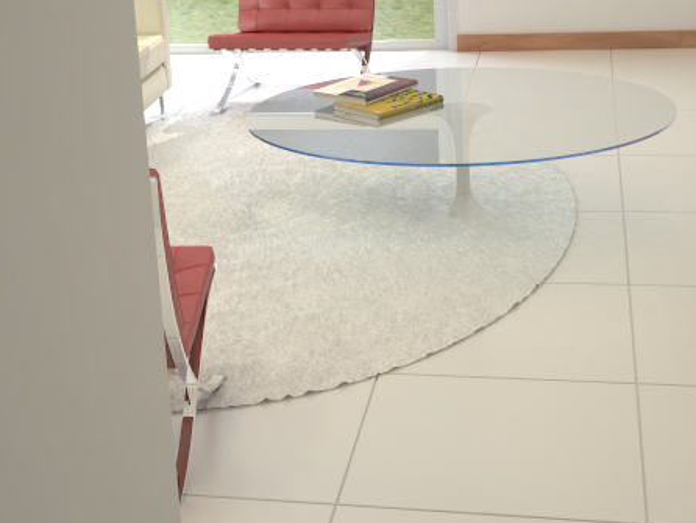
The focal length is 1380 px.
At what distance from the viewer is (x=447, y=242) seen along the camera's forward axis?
4890 millimetres

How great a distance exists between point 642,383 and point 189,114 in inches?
134

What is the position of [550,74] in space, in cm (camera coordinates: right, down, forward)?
(79, -74, 546)

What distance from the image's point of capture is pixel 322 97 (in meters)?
5.17

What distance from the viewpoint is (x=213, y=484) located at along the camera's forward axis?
3.43 meters

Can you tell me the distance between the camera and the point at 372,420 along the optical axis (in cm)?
371

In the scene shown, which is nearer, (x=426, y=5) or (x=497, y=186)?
(x=497, y=186)

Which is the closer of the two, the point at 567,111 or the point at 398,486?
the point at 398,486

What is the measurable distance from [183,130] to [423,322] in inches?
100.0

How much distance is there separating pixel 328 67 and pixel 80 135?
19.8 ft

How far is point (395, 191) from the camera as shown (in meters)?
5.44

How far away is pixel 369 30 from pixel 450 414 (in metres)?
3.45

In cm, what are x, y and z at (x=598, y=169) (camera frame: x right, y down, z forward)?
(100, -37, 562)

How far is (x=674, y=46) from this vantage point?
7.53m

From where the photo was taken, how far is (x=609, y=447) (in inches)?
139

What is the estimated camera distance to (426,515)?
10.7 feet

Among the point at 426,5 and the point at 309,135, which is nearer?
the point at 309,135

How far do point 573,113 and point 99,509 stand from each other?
3.52 m

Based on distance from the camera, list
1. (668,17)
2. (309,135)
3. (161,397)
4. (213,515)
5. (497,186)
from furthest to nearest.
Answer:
1. (668,17)
2. (497,186)
3. (309,135)
4. (213,515)
5. (161,397)

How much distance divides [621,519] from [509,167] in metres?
2.60

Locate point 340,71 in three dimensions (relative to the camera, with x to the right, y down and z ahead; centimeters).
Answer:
(-4, -103, 744)

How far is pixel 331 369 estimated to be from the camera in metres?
3.99

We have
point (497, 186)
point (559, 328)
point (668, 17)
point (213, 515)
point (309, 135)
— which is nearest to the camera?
point (213, 515)
